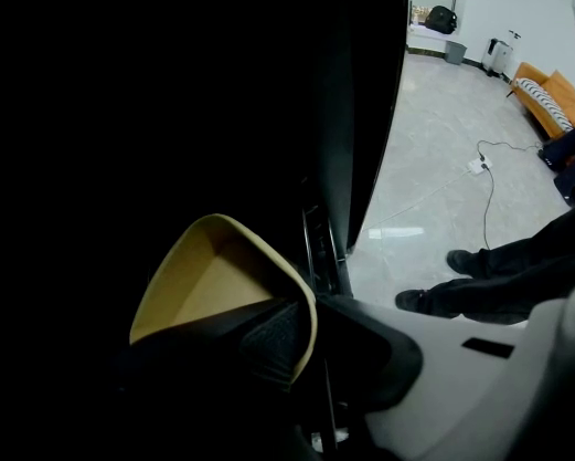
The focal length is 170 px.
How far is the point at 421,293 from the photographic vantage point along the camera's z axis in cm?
59.1

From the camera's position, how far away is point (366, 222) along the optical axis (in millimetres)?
810

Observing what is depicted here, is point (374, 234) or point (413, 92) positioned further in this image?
point (413, 92)

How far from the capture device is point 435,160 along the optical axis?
0.759 meters

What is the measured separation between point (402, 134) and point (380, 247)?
825 mm

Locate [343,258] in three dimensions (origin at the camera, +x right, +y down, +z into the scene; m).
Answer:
(0.270, 0.137, 0.776)

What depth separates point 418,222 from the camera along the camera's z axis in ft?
2.355

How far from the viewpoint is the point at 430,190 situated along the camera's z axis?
0.731 metres

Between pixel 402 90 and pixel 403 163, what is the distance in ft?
3.054

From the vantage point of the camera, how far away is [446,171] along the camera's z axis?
71.9 cm

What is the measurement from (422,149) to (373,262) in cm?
81.8

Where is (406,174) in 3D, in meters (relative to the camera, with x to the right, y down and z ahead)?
(0.701, -0.324, 0.804)

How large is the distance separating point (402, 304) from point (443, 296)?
0.615 ft

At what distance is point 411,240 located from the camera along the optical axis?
71.2cm

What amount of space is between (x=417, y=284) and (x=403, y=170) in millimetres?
649

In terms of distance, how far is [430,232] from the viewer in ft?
2.241

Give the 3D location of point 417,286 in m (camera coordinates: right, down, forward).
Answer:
(0.614, 0.285, 0.649)

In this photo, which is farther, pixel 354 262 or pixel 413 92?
pixel 413 92

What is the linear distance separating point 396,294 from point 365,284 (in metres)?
0.159

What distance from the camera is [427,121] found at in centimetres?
84.3
